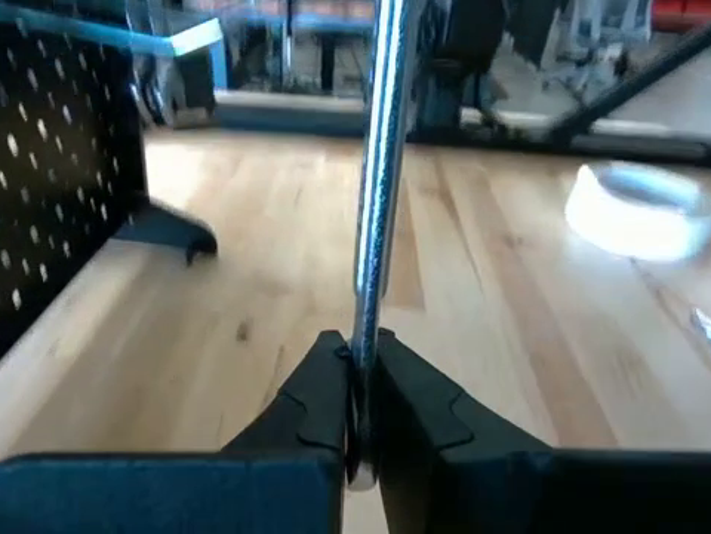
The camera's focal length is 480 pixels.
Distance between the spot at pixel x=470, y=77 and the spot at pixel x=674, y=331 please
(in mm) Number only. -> 362
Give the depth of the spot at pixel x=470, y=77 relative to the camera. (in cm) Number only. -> 56.9
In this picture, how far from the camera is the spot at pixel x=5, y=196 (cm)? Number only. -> 22.0
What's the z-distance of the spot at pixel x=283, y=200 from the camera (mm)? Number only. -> 445
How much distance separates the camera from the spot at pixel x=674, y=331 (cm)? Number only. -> 33.2
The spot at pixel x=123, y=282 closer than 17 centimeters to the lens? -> No
